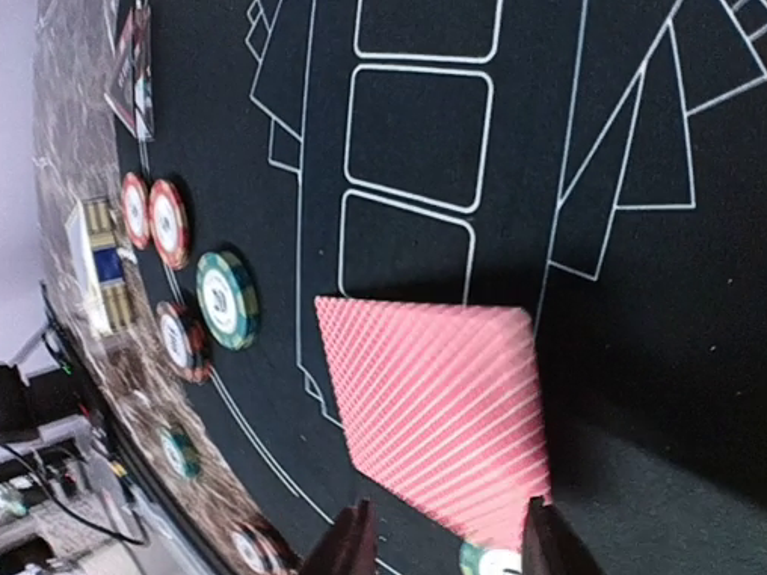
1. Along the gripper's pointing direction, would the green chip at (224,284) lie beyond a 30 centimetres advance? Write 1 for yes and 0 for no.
0
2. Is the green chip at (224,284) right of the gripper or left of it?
left
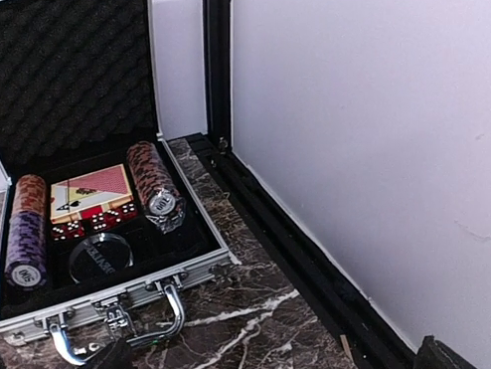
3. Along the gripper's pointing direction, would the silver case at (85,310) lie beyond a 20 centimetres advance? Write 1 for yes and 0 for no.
0
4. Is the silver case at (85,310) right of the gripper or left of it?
left
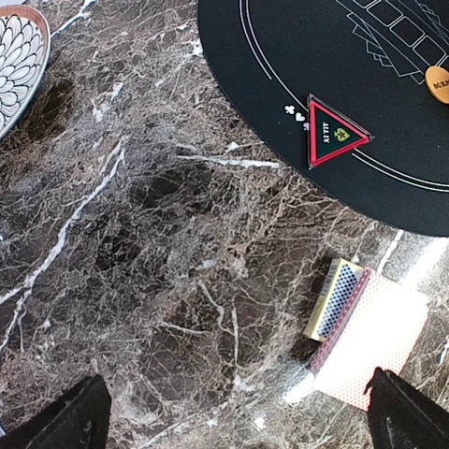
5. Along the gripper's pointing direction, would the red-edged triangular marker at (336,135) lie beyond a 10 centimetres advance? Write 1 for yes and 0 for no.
1
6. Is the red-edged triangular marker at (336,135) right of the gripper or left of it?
right
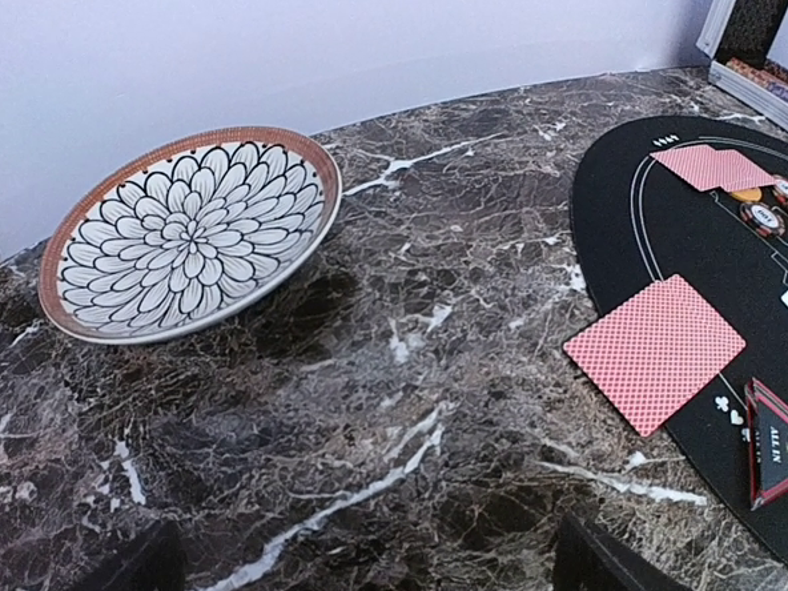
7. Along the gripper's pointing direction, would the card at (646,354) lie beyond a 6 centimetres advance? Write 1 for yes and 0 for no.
1
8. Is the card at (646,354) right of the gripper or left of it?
right
